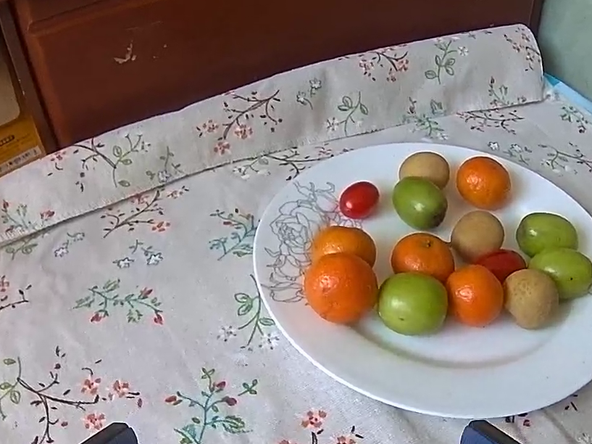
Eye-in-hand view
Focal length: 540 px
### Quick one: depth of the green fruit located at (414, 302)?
0.234 metres.

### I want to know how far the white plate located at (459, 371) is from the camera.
0.234 metres.

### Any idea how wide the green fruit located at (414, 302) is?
0.032 metres.

